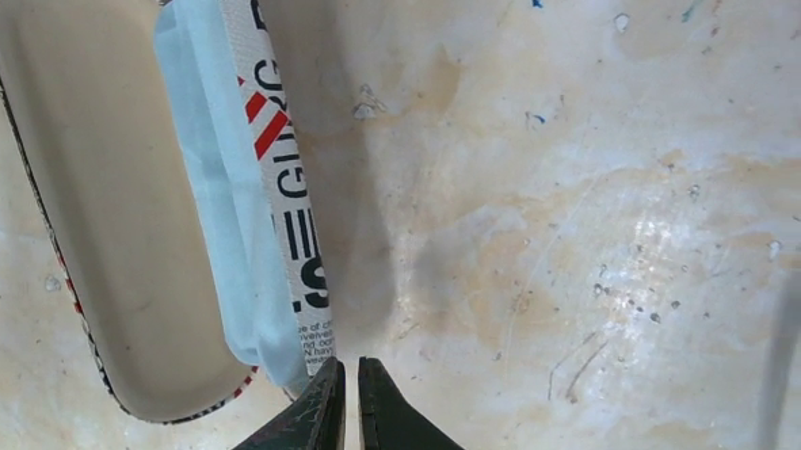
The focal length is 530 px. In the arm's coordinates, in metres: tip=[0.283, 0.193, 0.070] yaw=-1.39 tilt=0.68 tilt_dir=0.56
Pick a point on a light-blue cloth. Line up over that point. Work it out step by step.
Light-blue cloth: pixel (191, 38)
Where the gripper would land: (399, 312)
Error right in the picture ≈ -0.060 m
Error up in the picture ≈ 0.092 m
Picture right, in the arm's axes = (cos(yaw), sin(yaw)) = (cos(-1.39), sin(-1.39)) = (0.180, -0.984)
Picture up, in the arm's axes = (-sin(yaw), cos(yaw)) = (0.984, 0.180)
Move = error right × picture right + error up × picture up = -0.060 × (0.180, -0.984) + 0.092 × (0.984, 0.180) = (0.080, 0.076) m
Target = tip + move = (0.283, 0.193) + (0.080, 0.076) = (0.363, 0.269) m
Length of the move = √(0.080² + 0.076²) = 0.110 m
Lined up before moving (within 0.02 m)? 0.110 ≥ 0.02, so no
